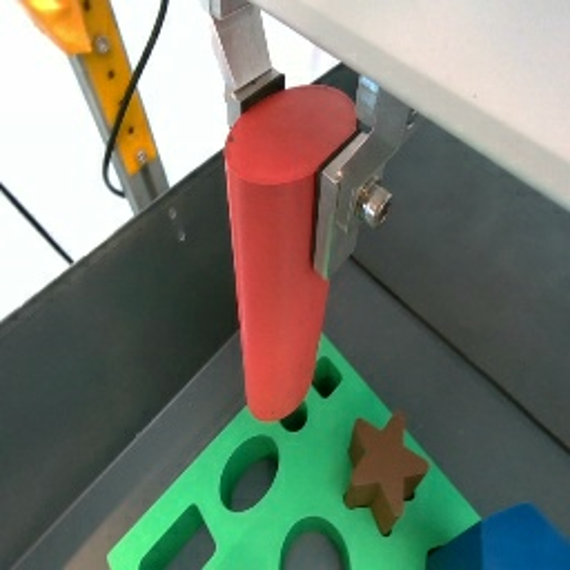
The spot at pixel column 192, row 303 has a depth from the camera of thirty-six centimetres.
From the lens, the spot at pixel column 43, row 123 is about thirty centimetres away.
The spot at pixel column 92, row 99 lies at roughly twenty-nine centimetres from the camera.
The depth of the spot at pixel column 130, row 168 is thirty-three centimetres.
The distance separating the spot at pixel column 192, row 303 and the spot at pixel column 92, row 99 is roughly seventeen centimetres.
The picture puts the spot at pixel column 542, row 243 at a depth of thirty-three centimetres.
